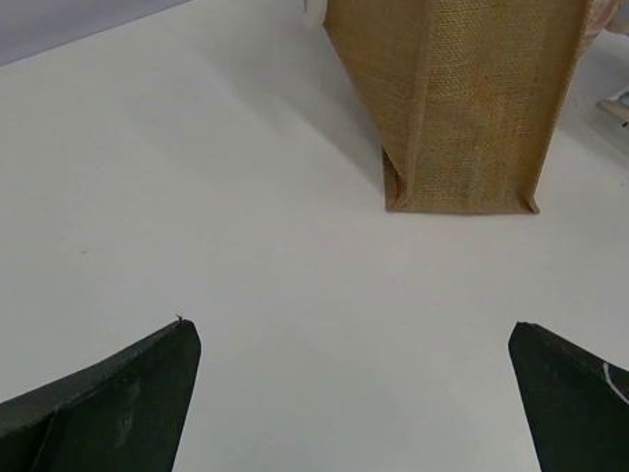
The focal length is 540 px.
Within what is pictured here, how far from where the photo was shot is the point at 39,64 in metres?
0.608

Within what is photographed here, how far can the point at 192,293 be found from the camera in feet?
1.448

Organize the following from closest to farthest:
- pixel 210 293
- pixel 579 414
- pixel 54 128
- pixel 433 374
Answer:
pixel 579 414, pixel 433 374, pixel 210 293, pixel 54 128

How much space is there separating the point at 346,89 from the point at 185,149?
0.187 meters

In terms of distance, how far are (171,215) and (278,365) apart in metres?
0.172

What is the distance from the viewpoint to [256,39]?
25.55 inches

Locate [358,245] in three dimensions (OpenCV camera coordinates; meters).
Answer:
(0.040, 0.008, 0.474)

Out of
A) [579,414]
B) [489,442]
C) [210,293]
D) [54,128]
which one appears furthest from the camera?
[54,128]

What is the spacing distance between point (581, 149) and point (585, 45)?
175 millimetres

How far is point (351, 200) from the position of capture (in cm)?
50.5

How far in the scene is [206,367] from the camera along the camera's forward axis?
403 mm

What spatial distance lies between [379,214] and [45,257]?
28.4 cm

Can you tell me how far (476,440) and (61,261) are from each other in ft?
1.165

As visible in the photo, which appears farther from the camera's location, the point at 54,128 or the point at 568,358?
the point at 54,128

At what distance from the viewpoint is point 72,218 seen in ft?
1.589

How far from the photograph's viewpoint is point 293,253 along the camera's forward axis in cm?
46.8

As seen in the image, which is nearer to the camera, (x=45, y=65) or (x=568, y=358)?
(x=568, y=358)

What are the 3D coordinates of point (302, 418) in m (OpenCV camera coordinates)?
(-0.009, 0.130, 0.381)

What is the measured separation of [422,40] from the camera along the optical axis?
1.295 feet

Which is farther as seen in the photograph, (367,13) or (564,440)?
(367,13)

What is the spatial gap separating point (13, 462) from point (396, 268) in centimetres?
40.4

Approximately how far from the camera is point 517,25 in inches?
15.47

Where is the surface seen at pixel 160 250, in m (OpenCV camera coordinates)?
(-0.128, 0.013, 0.466)
